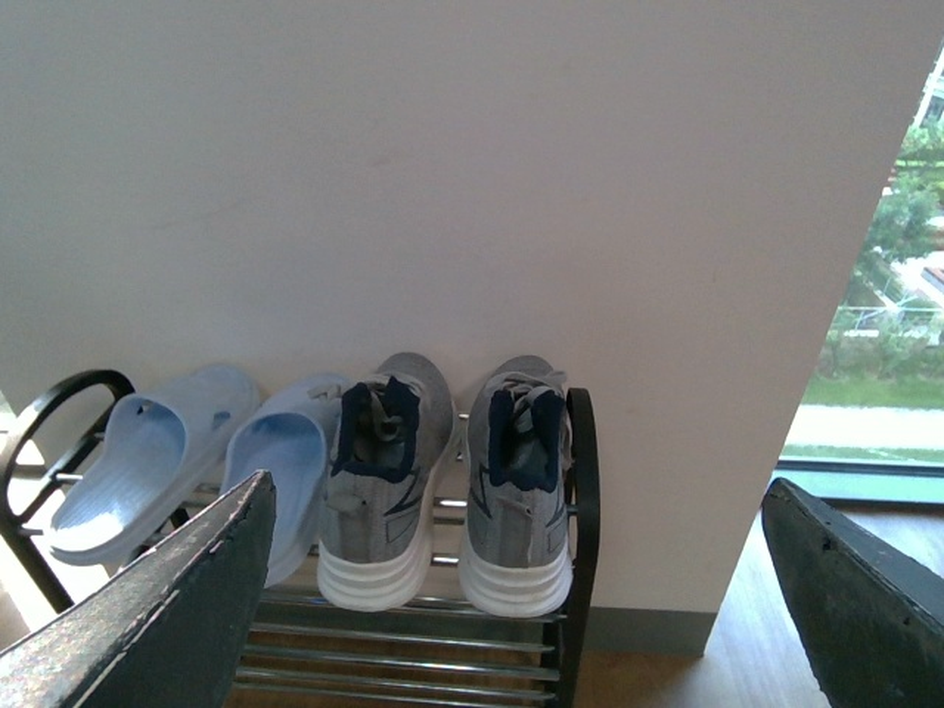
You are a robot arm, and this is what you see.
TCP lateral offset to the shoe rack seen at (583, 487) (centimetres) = right 7.5
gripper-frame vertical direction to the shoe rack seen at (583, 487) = down
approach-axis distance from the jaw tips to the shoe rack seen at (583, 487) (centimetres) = 26.0
